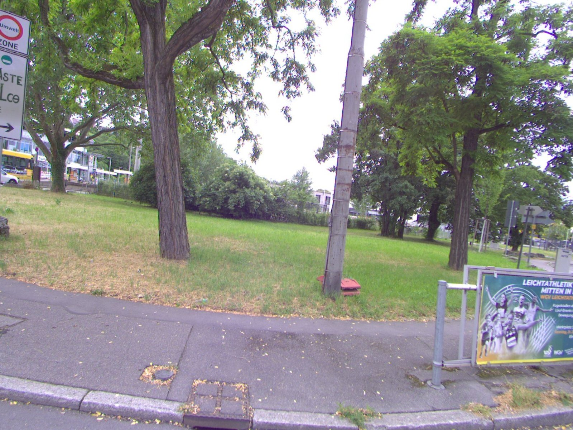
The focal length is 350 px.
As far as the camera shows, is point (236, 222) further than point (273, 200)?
No

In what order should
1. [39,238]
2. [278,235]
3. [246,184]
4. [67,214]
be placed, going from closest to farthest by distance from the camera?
1. [39,238]
2. [67,214]
3. [278,235]
4. [246,184]

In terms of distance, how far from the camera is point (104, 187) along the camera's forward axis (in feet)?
112

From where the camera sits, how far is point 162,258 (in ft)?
22.9

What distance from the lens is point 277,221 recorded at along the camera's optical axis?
2819 centimetres

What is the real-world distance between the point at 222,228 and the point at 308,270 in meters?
8.20

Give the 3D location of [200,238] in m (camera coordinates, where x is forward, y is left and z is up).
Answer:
(10.93, 2.70, -0.69)

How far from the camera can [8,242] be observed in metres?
6.49

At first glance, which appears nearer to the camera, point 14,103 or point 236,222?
point 14,103

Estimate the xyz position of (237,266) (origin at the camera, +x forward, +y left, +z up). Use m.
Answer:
(7.30, 1.03, -1.03)

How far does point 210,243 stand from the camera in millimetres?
9982

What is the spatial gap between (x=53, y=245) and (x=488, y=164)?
39.0ft

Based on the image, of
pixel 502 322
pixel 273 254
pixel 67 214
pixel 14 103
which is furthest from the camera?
pixel 67 214

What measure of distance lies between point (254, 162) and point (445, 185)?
1991 cm

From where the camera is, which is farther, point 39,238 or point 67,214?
point 67,214

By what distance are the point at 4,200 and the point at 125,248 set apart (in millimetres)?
10736

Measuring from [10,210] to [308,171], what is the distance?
6462 centimetres

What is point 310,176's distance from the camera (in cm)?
7398

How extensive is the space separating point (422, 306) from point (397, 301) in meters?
0.44

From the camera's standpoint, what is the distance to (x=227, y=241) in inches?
441

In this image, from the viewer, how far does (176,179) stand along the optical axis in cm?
686

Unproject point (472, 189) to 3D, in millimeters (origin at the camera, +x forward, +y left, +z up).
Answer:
(11315, -5736, 769)

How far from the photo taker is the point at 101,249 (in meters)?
7.04
